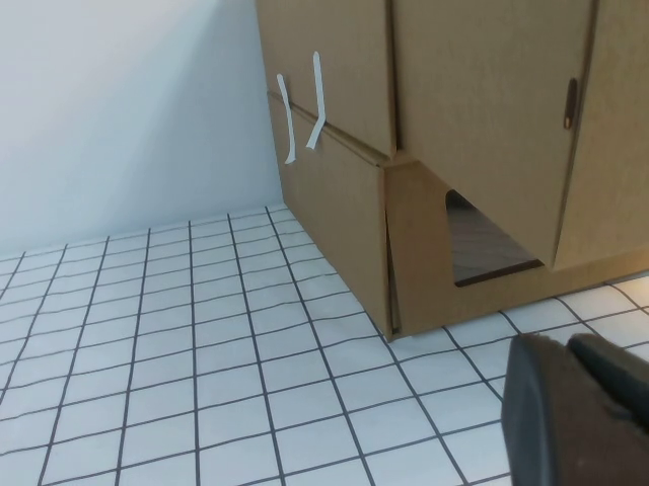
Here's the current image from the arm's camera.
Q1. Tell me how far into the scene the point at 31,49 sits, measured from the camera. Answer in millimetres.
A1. Around 620 millimetres

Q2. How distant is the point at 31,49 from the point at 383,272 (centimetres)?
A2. Around 43.6 centimetres

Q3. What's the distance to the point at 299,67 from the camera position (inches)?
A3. Around 21.4 inches

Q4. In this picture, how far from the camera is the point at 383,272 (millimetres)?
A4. Around 444 millimetres

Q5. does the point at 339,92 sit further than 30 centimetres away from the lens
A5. Yes

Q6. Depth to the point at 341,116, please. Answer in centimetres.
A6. Around 46.6 centimetres

